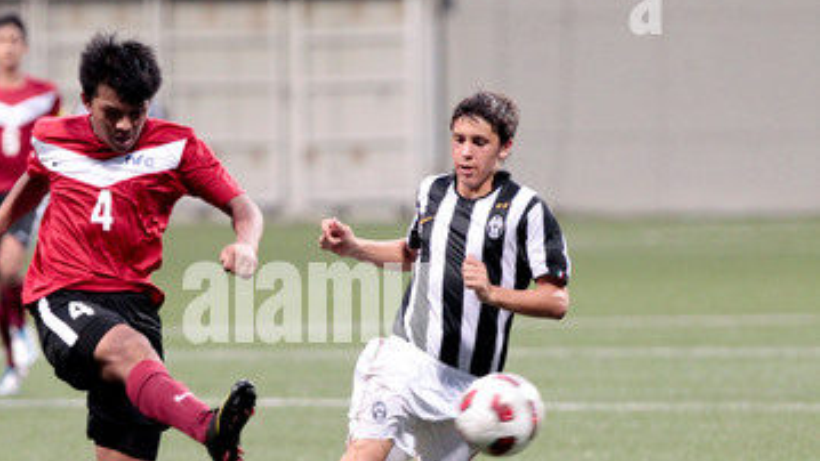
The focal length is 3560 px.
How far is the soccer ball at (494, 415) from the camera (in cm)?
1223.4
